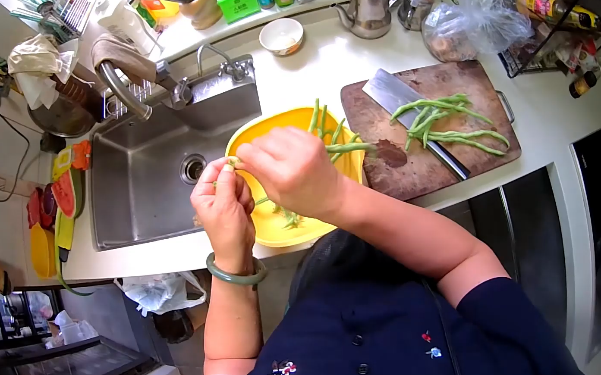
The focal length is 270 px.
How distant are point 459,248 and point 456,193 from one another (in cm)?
30.9

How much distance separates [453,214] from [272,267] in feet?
4.104

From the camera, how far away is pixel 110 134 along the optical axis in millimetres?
982

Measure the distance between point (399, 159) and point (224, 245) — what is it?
395 mm

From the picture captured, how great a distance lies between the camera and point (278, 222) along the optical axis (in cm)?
54.9

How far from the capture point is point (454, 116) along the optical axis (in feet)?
1.666

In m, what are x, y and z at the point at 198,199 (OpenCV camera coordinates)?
(-0.109, 0.014, 0.269)

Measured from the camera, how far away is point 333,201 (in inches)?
10.76

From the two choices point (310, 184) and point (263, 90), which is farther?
point (263, 90)

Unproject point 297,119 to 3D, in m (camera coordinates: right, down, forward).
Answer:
(-0.005, -0.136, 0.525)

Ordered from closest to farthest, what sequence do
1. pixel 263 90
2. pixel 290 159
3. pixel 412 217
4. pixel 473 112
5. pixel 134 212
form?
pixel 290 159
pixel 412 217
pixel 473 112
pixel 263 90
pixel 134 212

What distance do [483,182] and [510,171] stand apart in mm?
95

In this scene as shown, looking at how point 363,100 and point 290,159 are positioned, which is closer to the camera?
point 290,159

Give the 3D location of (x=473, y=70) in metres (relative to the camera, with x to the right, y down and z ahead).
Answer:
(0.441, -0.290, 0.524)

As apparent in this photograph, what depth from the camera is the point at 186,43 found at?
0.609 metres

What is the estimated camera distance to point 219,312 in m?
0.300

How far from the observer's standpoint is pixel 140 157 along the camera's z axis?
0.889m

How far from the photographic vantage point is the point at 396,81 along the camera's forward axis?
541 mm

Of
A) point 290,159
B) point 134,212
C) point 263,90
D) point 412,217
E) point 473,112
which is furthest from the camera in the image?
point 134,212

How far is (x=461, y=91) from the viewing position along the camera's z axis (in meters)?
0.515

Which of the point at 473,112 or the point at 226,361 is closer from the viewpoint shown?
the point at 226,361

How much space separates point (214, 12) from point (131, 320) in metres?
1.912

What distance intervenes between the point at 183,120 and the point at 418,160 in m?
0.785
